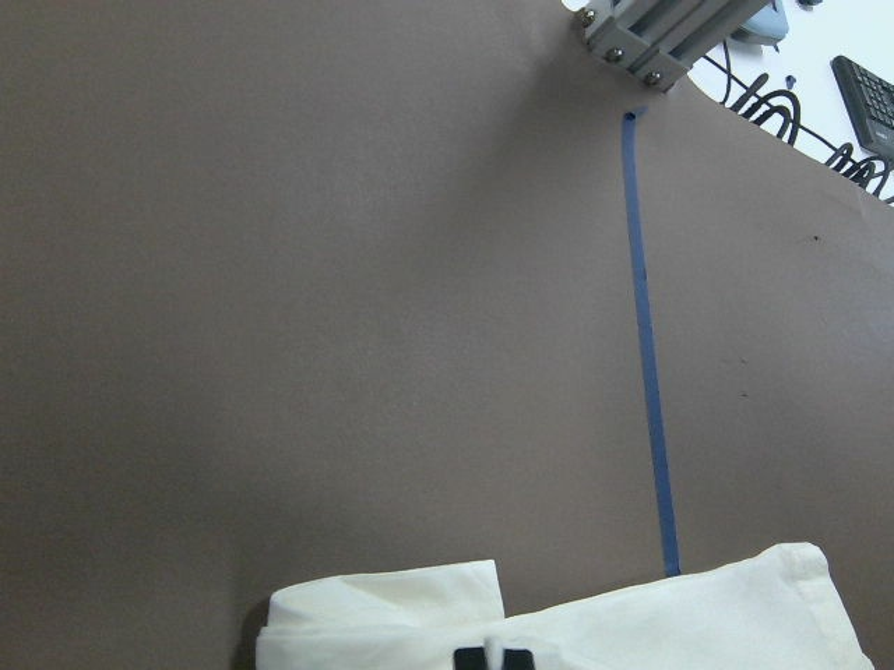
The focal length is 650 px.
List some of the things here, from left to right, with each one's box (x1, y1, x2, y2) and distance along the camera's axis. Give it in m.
- white cloth: [257, 543, 872, 670], 0.306 m
- black keyboard: [831, 56, 894, 159], 0.855 m

